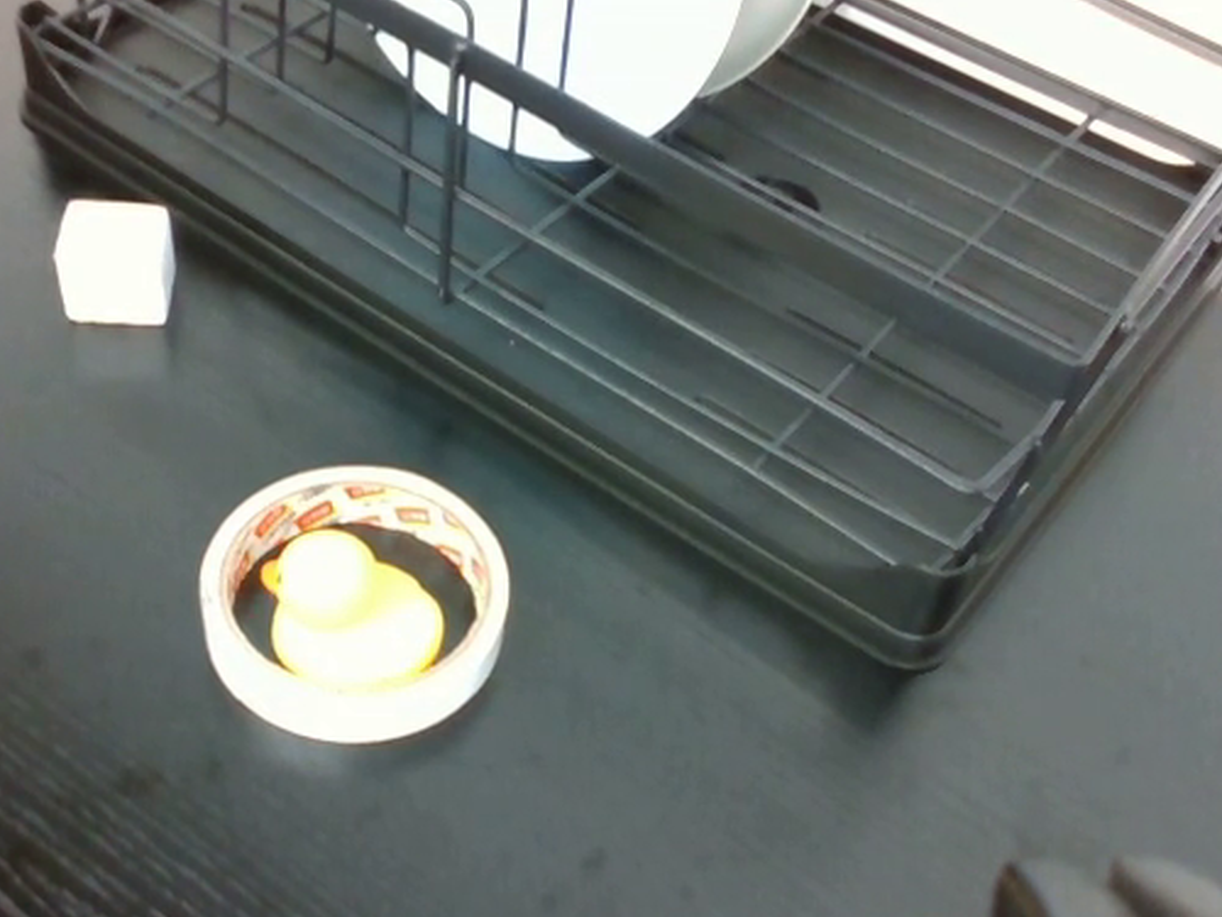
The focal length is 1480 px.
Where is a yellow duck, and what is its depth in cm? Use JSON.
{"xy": [358, 627], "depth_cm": 43.6}
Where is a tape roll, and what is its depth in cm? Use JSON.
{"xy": [384, 497], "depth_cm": 48.7}
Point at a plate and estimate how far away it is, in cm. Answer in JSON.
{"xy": [651, 28], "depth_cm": 58.2}
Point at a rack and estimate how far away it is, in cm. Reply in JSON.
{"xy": [837, 321], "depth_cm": 56.9}
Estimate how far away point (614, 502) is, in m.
0.512
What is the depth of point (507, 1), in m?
0.610
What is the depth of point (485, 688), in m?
0.457
